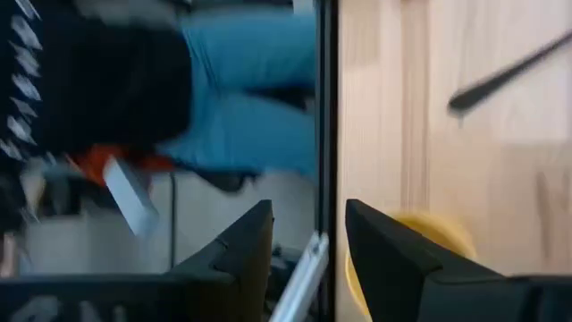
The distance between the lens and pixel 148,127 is 0.683 metres.
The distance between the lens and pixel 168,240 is 1.550 metres.
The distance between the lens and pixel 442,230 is 0.260 metres.
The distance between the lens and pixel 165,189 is 1.580 metres.
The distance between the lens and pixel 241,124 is 0.740 metres.
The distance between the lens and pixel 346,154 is 0.325 metres.
